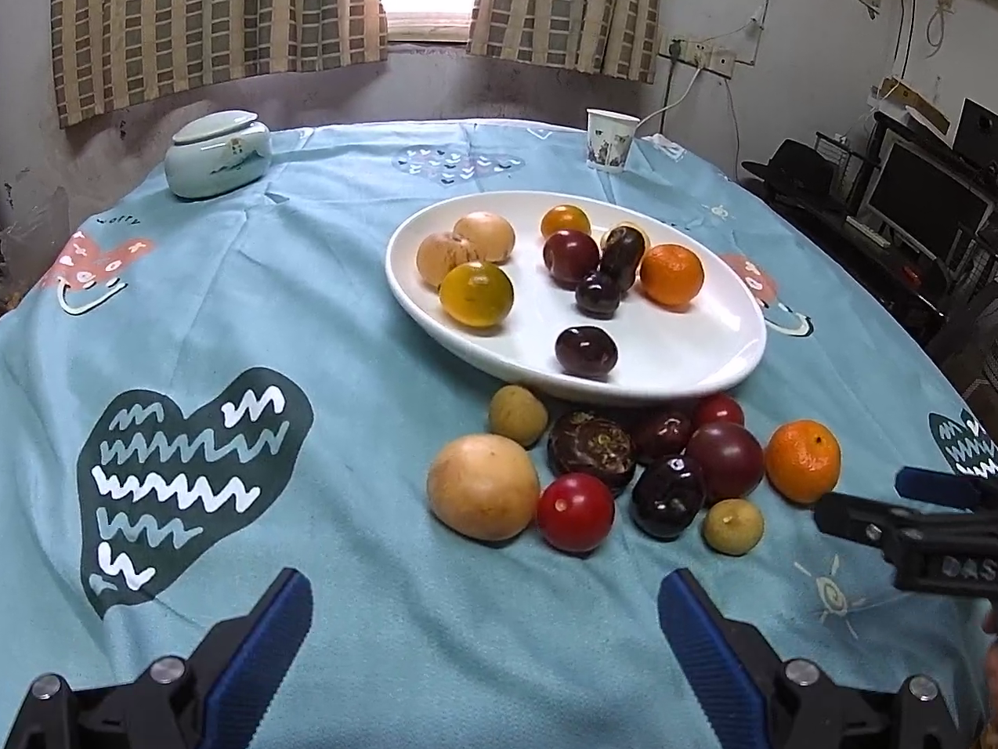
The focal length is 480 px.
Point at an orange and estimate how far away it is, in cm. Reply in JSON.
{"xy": [804, 459], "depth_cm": 20.5}
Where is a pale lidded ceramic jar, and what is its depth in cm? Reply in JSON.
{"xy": [216, 154], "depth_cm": 40.3}
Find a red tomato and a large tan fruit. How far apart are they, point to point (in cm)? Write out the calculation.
Red tomato: at (575, 513), depth ~ 18.0 cm
Large tan fruit: at (483, 486), depth ~ 18.0 cm
Gap in the image plane ~ 3.6 cm
Depth gap = 18.0 - 18.0 = 0.0 cm
Straight-line distance = sqrt(gap in the image plane**2 + depth gap**2) = sqrt(3.6**2 + 0.0**2) = 3.6 cm
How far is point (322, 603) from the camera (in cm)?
16.9
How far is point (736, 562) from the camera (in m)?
0.192
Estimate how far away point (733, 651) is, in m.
0.079
